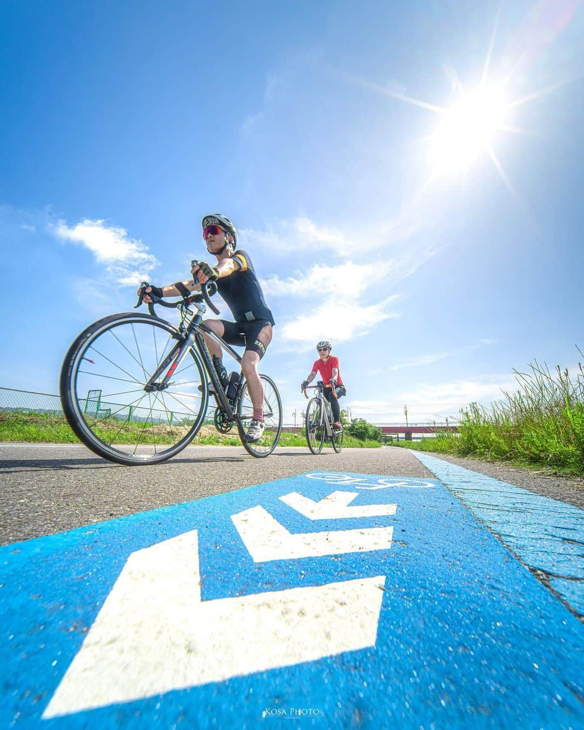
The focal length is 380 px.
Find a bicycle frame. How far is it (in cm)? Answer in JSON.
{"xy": [203, 350], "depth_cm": 213.8}
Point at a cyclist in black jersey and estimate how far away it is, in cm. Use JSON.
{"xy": [240, 307], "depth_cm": 240.6}
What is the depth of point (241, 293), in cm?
236.9
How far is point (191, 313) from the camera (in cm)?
205.6
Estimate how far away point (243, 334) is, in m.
2.478
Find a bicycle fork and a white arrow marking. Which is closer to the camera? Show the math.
Bicycle fork: pixel (167, 361), depth ≈ 191.8 cm
White arrow marking: pixel (206, 632), depth ≈ 64.5 cm
Compare the depths: 64.5 < 191.8
Answer: white arrow marking
